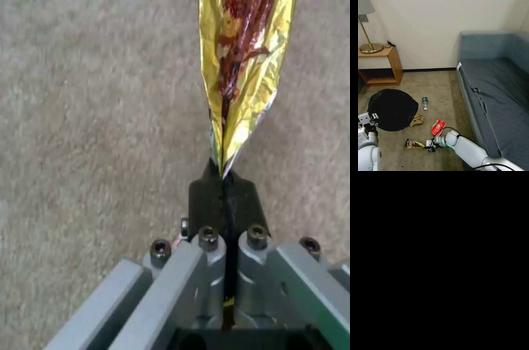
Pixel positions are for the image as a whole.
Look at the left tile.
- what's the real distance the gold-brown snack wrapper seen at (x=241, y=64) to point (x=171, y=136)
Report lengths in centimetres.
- approx 6.0cm
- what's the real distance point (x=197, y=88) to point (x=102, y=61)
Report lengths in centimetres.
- approx 6.8cm
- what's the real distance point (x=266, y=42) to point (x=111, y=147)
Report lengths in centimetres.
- approx 10.0cm
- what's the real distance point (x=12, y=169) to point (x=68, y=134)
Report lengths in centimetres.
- approx 3.4cm
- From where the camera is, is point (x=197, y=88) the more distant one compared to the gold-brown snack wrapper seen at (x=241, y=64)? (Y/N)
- Y
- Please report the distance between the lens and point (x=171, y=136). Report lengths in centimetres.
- Around 15.6cm.
